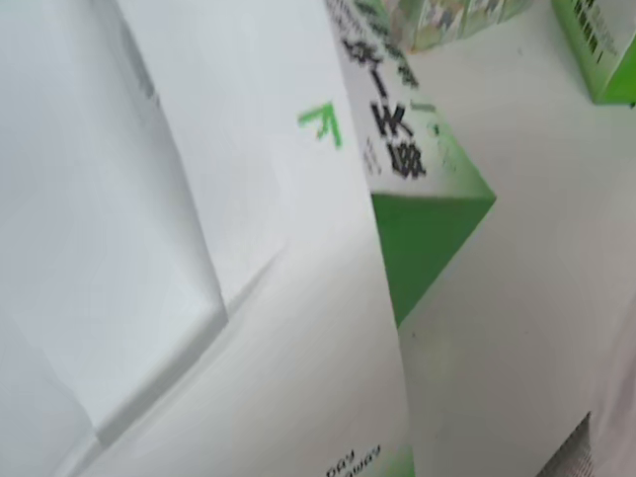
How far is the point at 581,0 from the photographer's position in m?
0.574

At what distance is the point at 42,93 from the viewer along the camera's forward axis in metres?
0.190

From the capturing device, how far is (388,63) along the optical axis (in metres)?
0.387

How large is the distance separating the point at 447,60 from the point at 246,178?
1.311 feet

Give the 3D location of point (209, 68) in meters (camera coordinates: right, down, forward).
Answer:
(-0.027, -0.041, 0.204)

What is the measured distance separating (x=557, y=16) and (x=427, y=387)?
372mm

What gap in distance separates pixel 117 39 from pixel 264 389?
12.6 centimetres

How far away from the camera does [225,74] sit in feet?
0.682

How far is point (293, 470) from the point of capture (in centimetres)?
29.0

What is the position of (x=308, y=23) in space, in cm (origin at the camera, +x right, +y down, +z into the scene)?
(0.0, -5.8, 22.1)

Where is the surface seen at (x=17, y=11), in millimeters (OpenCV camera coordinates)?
(-66, -45, 182)

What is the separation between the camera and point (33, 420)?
0.196m

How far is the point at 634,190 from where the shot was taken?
530 mm

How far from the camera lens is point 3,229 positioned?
0.622ft

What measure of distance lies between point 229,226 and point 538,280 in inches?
12.14

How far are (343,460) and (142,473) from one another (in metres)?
0.104

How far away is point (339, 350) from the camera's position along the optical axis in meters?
0.279

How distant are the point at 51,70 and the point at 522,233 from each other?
1.210ft
